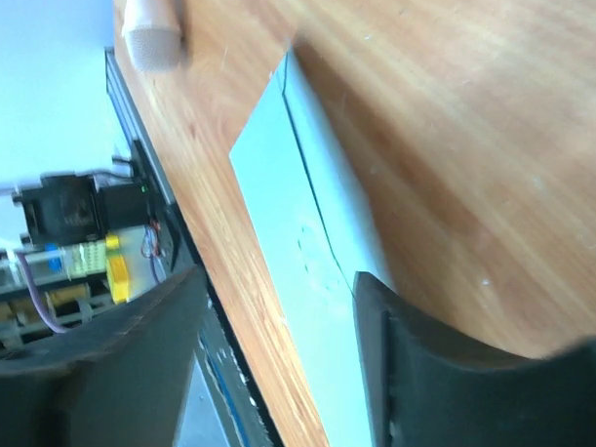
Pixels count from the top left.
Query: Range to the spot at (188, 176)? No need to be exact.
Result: ~431 mm
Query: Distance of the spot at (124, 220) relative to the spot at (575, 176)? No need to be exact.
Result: ~508 mm
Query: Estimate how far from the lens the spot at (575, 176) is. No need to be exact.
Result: ~119 mm
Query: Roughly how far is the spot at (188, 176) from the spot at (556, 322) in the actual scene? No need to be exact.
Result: ~366 mm
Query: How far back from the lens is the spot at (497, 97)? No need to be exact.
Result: ~134 mm
